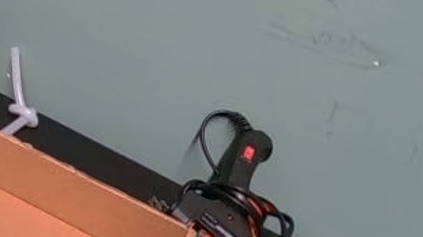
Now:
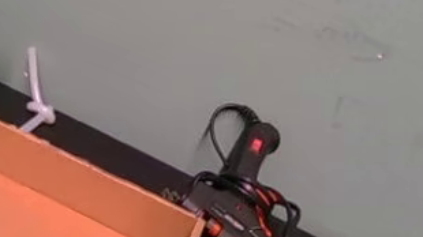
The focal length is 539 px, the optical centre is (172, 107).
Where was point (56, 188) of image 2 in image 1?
[39, 194]
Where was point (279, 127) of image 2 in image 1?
[271, 135]
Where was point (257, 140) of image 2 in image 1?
[249, 148]
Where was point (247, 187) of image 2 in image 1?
[239, 196]
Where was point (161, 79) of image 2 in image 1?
[150, 83]
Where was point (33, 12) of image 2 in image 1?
[18, 11]
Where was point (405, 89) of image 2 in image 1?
[402, 98]
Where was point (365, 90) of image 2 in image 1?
[360, 98]
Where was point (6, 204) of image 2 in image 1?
out of view
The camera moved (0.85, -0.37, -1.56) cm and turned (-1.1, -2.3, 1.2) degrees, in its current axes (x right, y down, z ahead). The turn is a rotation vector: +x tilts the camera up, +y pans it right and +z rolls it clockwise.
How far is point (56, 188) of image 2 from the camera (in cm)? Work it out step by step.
In image 1: (39, 194)
Lens distortion: small
With the camera's turn undone = (39, 194) rotated by (1.1, 2.3, -1.2) degrees = (64, 185)
Disparity in x = 64 − 56 = 8 px, too small to triangulate
Depth by eye ≈ 36.4 cm
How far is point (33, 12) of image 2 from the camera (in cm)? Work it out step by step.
In image 1: (18, 11)
Lens distortion: small
With the camera's turn undone = (18, 11) rotated by (1.1, 2.3, -1.2) degrees = (39, 4)
Disparity in y = 4 − 12 = -8 px, too small to triangulate
Depth by eye ≈ 45.0 cm
